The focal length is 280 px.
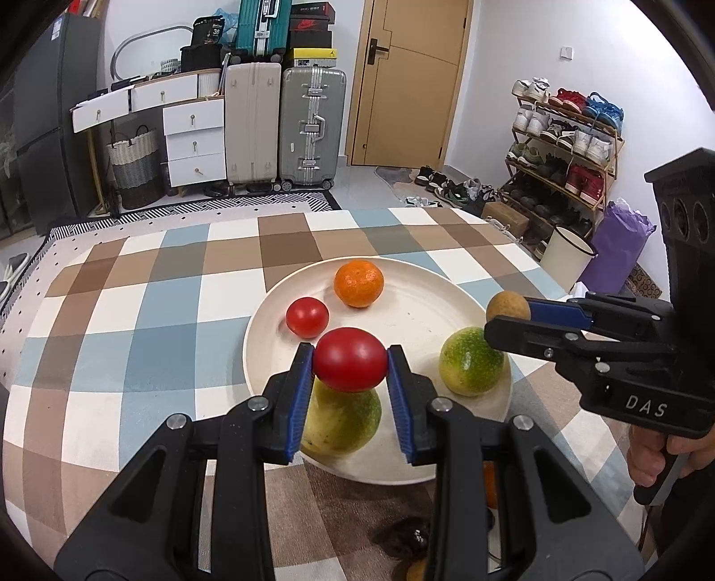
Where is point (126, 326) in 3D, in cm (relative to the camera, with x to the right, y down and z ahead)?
(-21.9, 4.5, 20.1)

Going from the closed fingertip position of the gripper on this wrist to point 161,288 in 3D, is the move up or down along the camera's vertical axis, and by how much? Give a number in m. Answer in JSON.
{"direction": "up", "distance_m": 0.027}

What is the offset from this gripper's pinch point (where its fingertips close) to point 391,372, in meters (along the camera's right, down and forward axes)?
(0.017, 0.003, -0.022)

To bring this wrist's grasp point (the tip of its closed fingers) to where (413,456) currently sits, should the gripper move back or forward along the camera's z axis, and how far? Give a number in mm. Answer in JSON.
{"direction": "back", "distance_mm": 67}

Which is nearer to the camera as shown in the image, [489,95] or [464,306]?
[464,306]

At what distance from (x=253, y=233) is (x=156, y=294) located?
0.15m

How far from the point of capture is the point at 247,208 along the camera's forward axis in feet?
5.04

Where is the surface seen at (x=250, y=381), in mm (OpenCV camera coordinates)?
(-64, 64, 161)

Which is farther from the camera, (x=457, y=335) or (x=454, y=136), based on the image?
(x=454, y=136)

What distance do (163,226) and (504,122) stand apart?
2654 millimetres

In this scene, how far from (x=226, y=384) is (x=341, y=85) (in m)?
1.94

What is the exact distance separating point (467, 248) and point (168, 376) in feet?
1.34

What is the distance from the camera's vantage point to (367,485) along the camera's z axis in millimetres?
143

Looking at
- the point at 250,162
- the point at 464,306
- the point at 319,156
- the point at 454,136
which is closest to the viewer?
the point at 464,306

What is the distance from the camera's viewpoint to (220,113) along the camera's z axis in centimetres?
132.4

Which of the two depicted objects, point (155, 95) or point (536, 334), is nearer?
point (536, 334)

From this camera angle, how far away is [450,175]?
2560 millimetres

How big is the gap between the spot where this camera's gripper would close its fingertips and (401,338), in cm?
12.0

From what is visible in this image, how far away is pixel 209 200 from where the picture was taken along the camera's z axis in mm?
1555

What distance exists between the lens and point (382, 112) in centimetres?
217.4

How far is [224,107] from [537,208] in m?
2.02

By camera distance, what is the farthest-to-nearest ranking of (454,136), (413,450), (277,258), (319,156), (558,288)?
(454,136)
(319,156)
(558,288)
(277,258)
(413,450)

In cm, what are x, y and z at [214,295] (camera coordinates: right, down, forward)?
(-13.7, 1.4, 25.5)

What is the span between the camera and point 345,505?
131 mm

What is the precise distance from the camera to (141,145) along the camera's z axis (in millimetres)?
1175

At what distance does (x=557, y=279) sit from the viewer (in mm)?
1084

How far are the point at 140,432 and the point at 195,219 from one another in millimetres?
1495
